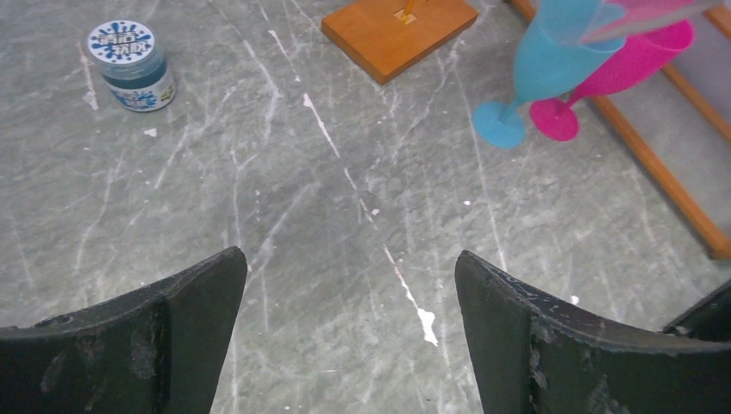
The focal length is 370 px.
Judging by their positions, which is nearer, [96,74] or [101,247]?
[101,247]

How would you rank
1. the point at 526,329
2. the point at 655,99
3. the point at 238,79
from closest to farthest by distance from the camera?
1. the point at 526,329
2. the point at 238,79
3. the point at 655,99

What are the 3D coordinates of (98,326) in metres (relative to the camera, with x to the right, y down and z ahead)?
(-0.051, 0.022, 0.071)

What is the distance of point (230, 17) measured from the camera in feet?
1.60

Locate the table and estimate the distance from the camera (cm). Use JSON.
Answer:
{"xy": [259, 172], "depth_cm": 40.6}

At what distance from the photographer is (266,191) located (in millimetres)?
398

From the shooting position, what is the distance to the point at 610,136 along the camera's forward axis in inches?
20.69

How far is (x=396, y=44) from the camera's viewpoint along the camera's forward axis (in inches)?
19.46

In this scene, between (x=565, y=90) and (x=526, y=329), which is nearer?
(x=526, y=329)

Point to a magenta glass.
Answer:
(621, 65)

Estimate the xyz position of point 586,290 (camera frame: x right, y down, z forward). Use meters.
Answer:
(0.252, 0.092, 0.419)

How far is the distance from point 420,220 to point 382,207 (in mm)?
45

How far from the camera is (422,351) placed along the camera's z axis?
361mm

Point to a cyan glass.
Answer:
(551, 60)

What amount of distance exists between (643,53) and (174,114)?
49.4cm

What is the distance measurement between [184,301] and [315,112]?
0.38 meters

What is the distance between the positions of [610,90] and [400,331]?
36.4 centimetres

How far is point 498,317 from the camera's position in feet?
0.33

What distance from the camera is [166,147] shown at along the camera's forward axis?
1.305 ft

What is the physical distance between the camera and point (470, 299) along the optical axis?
0.13m
